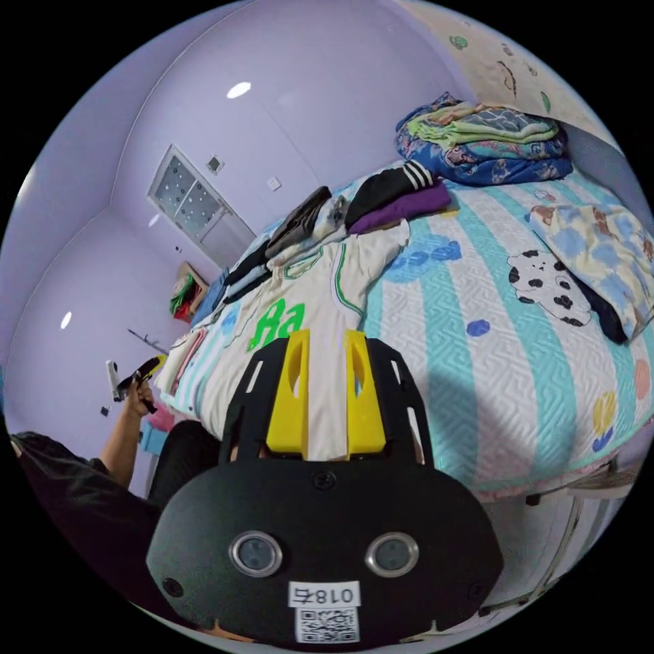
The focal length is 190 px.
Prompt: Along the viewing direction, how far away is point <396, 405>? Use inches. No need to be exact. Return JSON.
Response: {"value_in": 3}

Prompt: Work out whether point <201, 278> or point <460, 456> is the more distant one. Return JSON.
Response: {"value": "point <201, 278>"}

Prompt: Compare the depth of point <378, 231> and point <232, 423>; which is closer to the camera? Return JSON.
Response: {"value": "point <232, 423>"}

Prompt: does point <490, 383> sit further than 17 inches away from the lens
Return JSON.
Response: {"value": false}

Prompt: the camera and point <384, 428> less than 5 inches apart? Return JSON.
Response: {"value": true}

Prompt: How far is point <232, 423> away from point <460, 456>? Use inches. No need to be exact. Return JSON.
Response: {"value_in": 10}

